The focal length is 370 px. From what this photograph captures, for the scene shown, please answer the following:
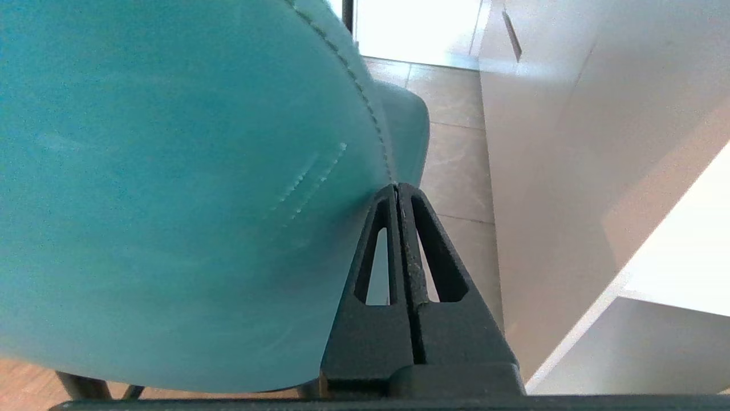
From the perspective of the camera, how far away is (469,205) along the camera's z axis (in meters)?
1.29

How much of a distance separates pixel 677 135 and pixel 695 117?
0.02m

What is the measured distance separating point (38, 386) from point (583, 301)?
104.4cm

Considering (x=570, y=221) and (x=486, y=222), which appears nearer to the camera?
(x=570, y=221)

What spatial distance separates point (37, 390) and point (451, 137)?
1493mm

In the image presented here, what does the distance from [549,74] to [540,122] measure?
0.343ft

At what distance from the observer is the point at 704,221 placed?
1.142 feet

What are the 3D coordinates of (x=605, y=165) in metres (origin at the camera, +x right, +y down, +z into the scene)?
(0.308, -0.054, 0.478)

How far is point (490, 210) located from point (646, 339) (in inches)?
23.02

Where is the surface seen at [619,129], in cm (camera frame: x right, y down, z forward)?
(31.1, -9.6, 45.6)

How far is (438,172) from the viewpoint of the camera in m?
1.41

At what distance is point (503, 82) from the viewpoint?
4.183 feet

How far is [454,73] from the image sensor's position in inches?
80.38

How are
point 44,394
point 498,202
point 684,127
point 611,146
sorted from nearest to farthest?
1. point 684,127
2. point 611,146
3. point 44,394
4. point 498,202

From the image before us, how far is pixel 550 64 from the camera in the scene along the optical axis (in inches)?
30.93

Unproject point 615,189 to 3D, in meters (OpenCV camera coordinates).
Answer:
(0.298, -0.021, 0.444)

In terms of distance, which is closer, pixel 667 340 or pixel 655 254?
pixel 655 254

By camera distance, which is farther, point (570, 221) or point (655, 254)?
point (570, 221)

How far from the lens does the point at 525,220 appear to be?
0.79 metres

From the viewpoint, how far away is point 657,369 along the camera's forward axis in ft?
2.38

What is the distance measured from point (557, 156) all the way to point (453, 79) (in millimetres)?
1461

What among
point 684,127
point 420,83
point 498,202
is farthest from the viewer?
point 420,83

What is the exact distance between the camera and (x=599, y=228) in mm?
470
